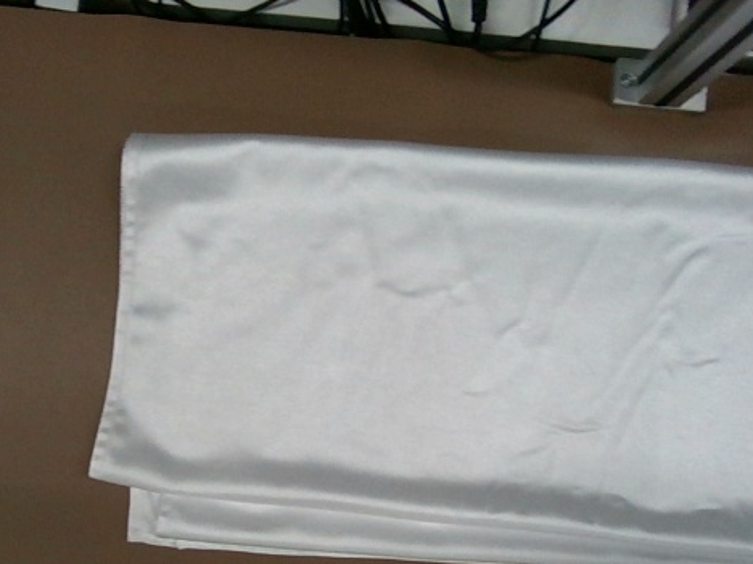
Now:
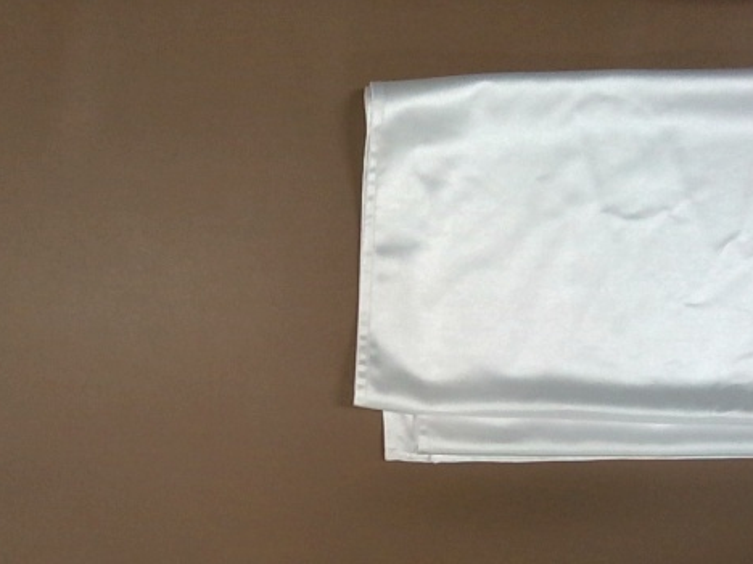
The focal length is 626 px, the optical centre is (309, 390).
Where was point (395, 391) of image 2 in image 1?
[136, 465]
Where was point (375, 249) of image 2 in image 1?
[132, 309]
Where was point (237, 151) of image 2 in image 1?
out of view
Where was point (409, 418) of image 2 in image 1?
[155, 497]
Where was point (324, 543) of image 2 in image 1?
out of view
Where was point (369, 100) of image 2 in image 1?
[126, 150]
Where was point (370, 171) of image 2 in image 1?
[128, 225]
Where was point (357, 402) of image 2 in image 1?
[93, 474]
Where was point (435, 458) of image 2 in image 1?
[180, 544]
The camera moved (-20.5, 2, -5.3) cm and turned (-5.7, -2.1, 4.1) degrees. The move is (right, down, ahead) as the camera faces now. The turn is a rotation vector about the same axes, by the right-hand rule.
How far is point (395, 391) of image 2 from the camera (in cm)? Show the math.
Match in image 1: (136, 465)
Lens distortion: small
Corrected for the turn = (136, 465) rotated by (5.7, 2.1, -4.1) degrees = (165, 413)
Shift in x = 165 - 395 = -230 px
Pixels from centre = 165 - 309 = -144 px
Depth = (focal length * move right - pixels from centre * move ahead) / shift = (626 * (-20.5) - (-144) * (-5.3)) / (-230) = (-12833 - 763.2) / (-230) = -13596.2 / (-230) = 59.1 cm
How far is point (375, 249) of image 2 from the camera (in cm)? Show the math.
Match in image 1: (132, 309)
Lens distortion: small
Corrected for the turn = (132, 309) rotated by (5.7, 2.1, -4.1) degrees = (146, 258)
Shift in x = 146 - 375 = -229 px
Pixels from centre = 146 - 309 = -163 px
Depth = (focal length * move right - pixels from centre * move ahead) / shift = (626 * (-20.5) - (-163) * (-5.3)) / (-229) = (-12833 - 863.9) / (-229) = -13696.9 / (-229) = 59.8 cm
